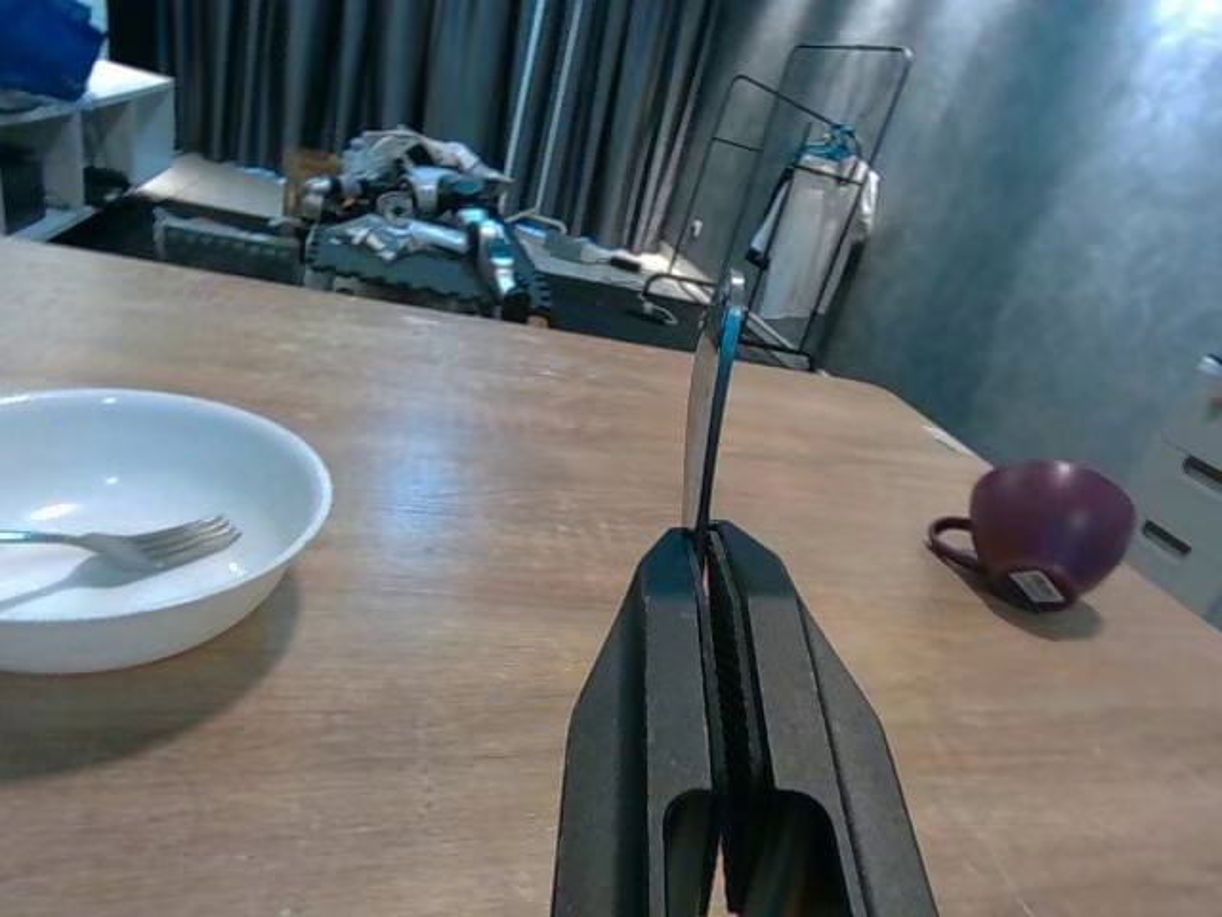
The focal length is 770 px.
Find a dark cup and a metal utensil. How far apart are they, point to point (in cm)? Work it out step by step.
Dark cup: pixel (1051, 526), depth: about 45.5 cm
Metal utensil: pixel (163, 549), depth: about 30.5 cm
Offset across the image: about 43.9 cm
Depth offset = 45.5 - 30.5 = 15.0 cm
Straight-line distance = sqrt(offset across the image^2 + depth offset^2) = sqrt(43.9^2 + 15.0^2) = 46.4 cm
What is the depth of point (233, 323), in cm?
55.0
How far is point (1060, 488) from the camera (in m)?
0.463
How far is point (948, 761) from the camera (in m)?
0.332
